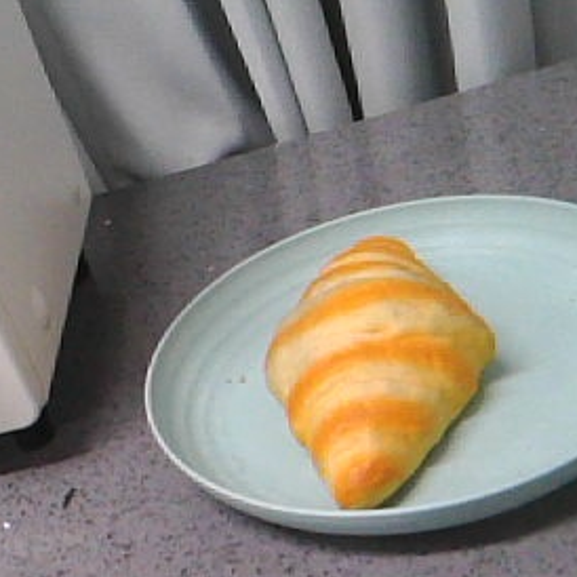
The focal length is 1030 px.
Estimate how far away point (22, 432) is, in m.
0.44
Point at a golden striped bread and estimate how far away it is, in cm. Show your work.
Pixel: (380, 354)
Edges: (301, 441), (448, 287)
Apparent size = √((448 - 301)² + (441 - 287)²) = 213 px
True size ≈ 7.5 cm
Distance = focal length · true size / apparent size = 1030 · 7.5 / 213 = 36.3 cm
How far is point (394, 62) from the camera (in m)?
0.61
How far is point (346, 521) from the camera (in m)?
0.33
